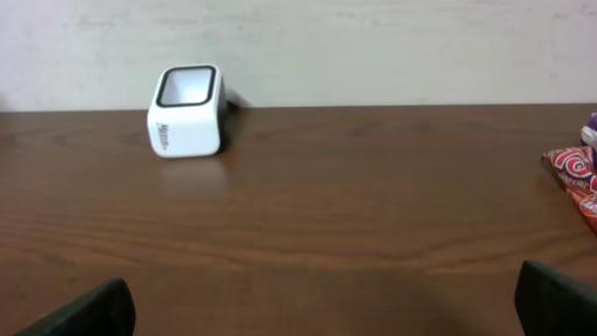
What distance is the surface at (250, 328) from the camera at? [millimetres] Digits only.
278
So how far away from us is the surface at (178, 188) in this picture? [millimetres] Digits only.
442
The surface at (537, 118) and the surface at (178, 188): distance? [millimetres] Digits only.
498
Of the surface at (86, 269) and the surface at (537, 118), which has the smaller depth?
surface at (86, 269)
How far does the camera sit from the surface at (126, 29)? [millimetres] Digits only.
590
